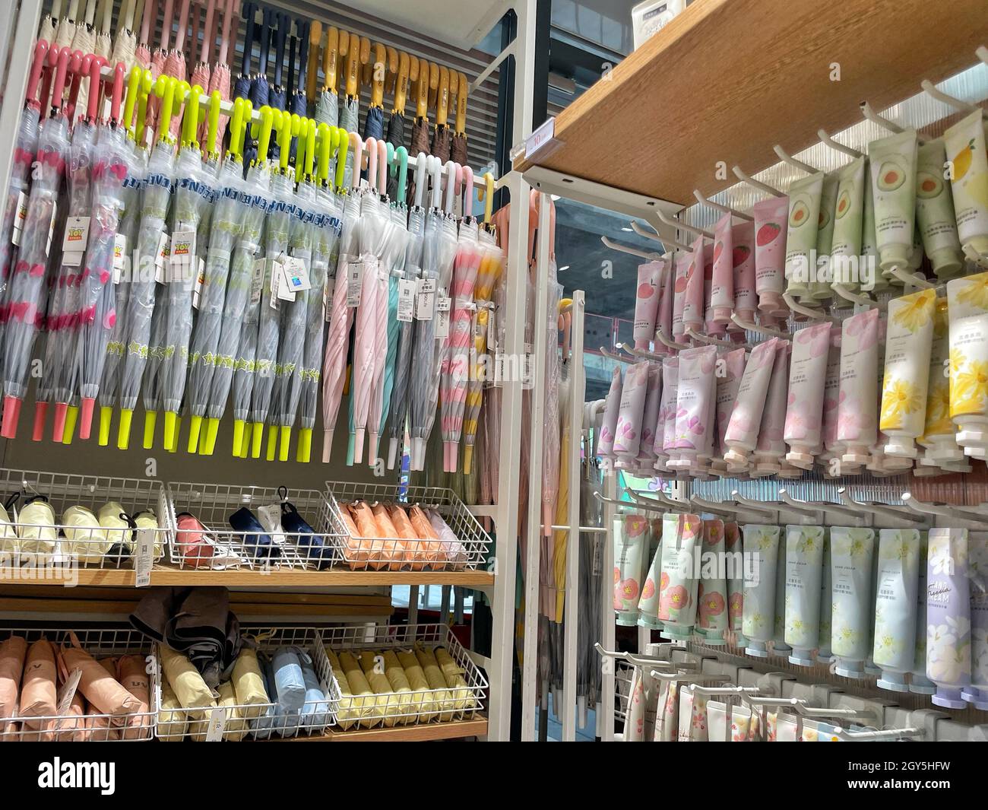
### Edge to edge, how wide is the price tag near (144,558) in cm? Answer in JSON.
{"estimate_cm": 4}

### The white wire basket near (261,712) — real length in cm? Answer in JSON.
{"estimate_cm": 37}

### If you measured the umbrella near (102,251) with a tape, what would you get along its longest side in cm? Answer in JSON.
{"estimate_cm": 75}

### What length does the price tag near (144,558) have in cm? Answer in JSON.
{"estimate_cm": 11}

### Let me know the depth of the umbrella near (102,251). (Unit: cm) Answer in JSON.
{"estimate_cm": 201}

